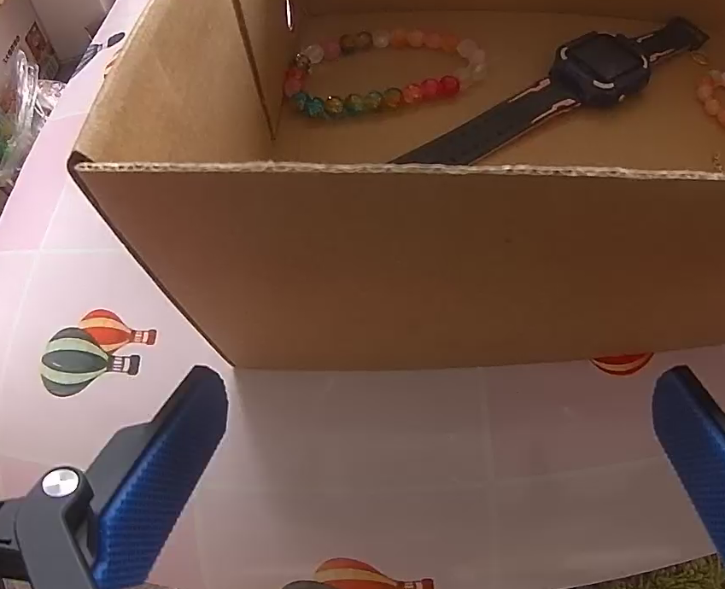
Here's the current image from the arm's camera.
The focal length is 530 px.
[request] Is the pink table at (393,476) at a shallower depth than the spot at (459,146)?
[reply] Yep.
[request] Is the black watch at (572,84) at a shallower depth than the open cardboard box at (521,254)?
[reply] Nope.
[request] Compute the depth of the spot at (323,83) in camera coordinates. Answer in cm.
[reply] 24 cm.
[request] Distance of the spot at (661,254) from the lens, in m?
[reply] 0.10 m.
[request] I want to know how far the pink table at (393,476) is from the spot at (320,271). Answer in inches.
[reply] 3 in.
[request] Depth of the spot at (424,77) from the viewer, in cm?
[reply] 24 cm.
